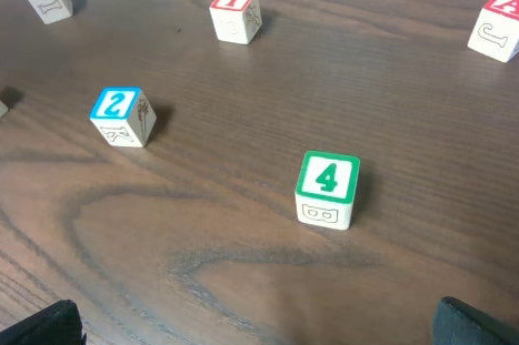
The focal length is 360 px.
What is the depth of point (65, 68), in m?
0.326
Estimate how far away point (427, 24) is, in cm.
27.6
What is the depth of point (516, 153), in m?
0.210
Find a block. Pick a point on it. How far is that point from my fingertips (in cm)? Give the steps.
Where the fingertips would meet: at (250, 328), depth: about 9.5 cm
Block: at (327, 182), depth: about 18.7 cm
Ahead = object depth - fingertip depth = 18.7 - 9.5 = 9.2 cm
Right of the fingertips: about 4.0 cm
Down from the fingertips: about -4.2 cm
Distance = sqrt(ahead^2 + right^2 + down^2) = sqrt(9.2^2 + 4.0^2 + (-4.2)^2) = 10.9 cm
